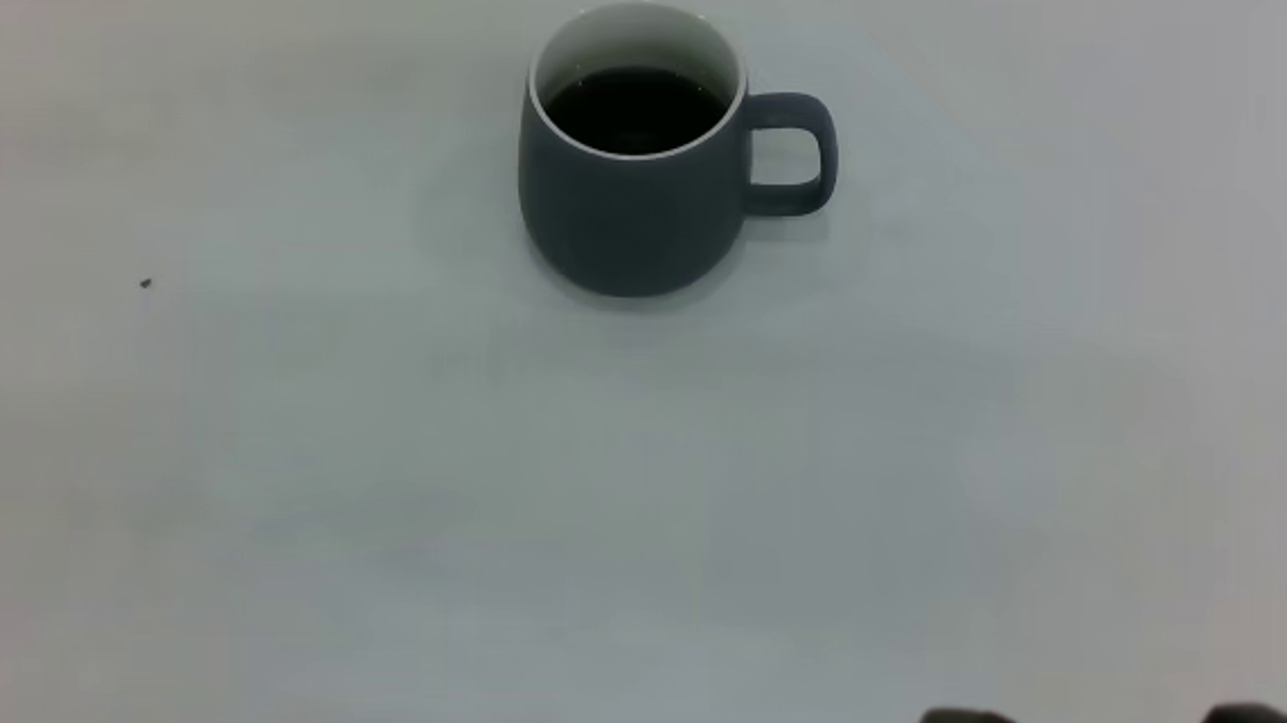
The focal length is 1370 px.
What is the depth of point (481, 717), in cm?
48.0
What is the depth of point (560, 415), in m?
0.540
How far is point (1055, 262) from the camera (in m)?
0.576
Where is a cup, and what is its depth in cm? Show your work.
Position in the image: (634, 215)
Endpoints: (585, 11), (724, 250)
Span in pixels = sqrt((724 - 585)^2 + (250 - 11)^2) = 276 px
Physical span: about 10.9 cm
Distance from the camera = focal length * physical span / span in pixels = 1370 * 10.9 / 276 = 54.1 cm
